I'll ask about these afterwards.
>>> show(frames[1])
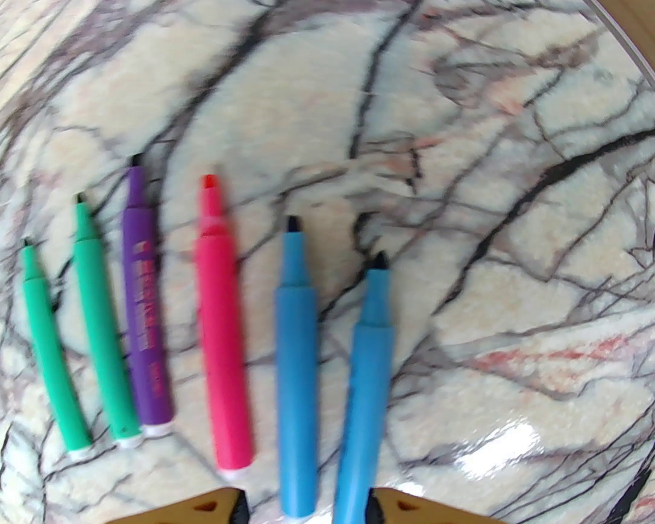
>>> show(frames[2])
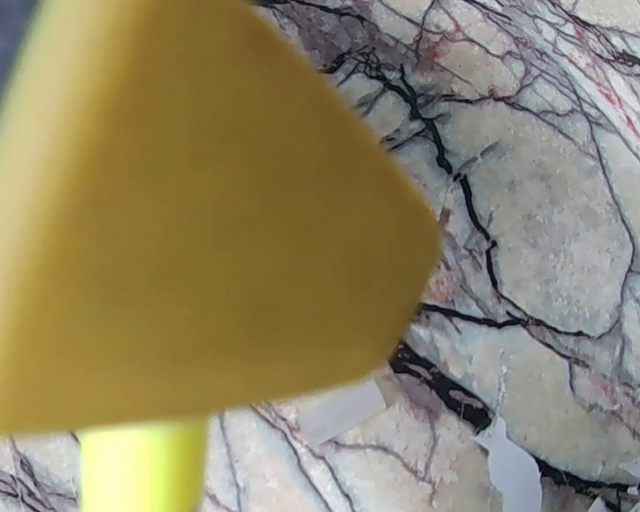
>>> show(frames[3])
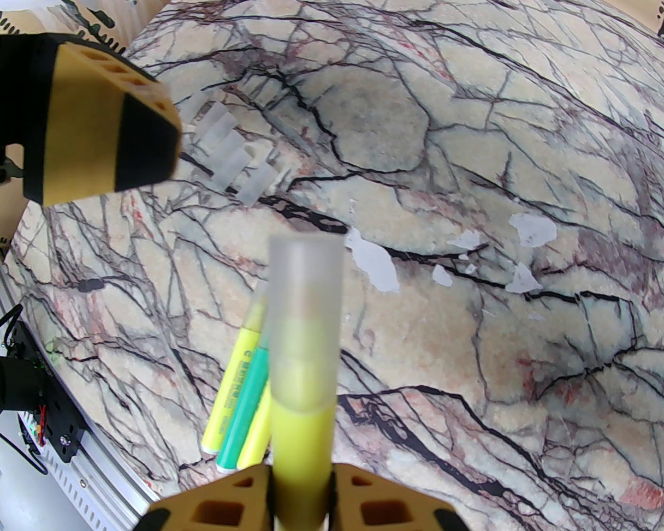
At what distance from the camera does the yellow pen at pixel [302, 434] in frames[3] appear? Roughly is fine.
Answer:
Approximately 71 mm
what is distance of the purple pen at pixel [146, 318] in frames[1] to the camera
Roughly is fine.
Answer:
Approximately 153 mm
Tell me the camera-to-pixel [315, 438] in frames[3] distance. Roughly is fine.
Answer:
Approximately 72 mm
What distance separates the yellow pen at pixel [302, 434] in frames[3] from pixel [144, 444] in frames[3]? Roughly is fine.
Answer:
Approximately 263 mm
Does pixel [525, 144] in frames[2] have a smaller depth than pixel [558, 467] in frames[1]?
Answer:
No
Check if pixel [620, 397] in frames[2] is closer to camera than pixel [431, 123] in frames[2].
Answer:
Yes
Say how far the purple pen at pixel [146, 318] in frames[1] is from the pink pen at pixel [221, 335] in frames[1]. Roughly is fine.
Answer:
Approximately 35 mm
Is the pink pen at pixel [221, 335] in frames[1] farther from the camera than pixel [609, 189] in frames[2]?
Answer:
No
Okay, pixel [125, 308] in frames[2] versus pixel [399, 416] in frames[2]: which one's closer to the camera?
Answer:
Pixel [125, 308] in frames[2]
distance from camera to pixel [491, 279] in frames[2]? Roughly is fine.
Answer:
Approximately 264 mm
